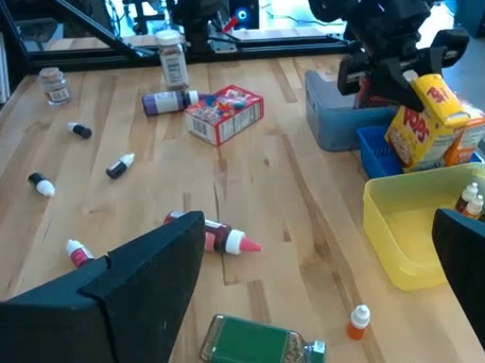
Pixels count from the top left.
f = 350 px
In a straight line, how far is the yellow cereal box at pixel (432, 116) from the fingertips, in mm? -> 353 mm in a straight line.
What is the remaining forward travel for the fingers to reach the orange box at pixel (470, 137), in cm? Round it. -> Around 33 cm to go.
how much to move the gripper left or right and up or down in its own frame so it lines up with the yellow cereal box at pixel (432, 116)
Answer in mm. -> You'd move 156 mm right and 30 mm down.
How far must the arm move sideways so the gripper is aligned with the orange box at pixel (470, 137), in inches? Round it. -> Close to 8 in right.
